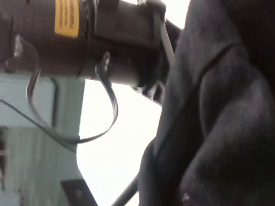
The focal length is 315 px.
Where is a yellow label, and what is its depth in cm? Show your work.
Pixel: (66, 18)
Edge pixels: (55, 19), (78, 19)
Span in pixels = 78 - 55 = 23 px
True span ≈ 1.5 cm
Depth = focal length · true span / span in pixels = 315 · 1.5 / 23 = 20.5 cm
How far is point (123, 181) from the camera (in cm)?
50.3
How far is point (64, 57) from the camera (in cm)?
21.3
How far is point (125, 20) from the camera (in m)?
0.222
